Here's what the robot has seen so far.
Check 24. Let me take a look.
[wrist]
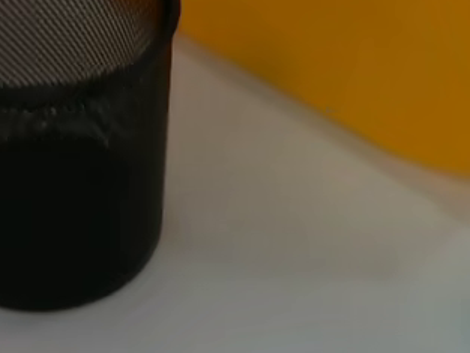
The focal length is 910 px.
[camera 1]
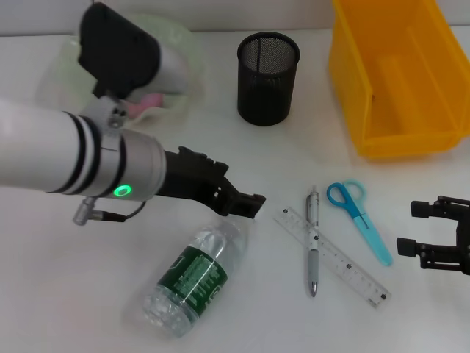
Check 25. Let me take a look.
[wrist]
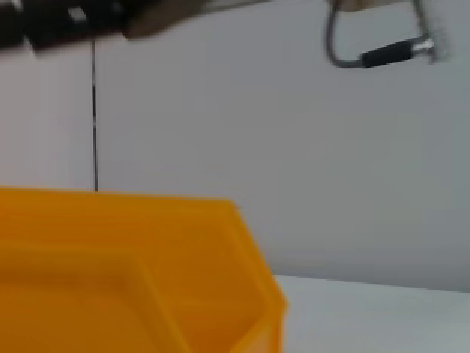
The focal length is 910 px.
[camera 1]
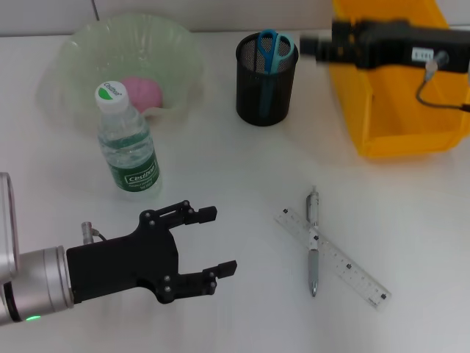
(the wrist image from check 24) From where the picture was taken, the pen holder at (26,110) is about 0.247m away.
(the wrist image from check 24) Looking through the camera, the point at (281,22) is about 0.373m away.
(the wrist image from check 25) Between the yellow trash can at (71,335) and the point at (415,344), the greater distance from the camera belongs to the point at (415,344).
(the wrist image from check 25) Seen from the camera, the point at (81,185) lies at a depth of 0.882m.
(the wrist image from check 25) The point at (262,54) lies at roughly 0.837m from the camera.
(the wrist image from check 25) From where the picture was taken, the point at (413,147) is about 0.805m away.
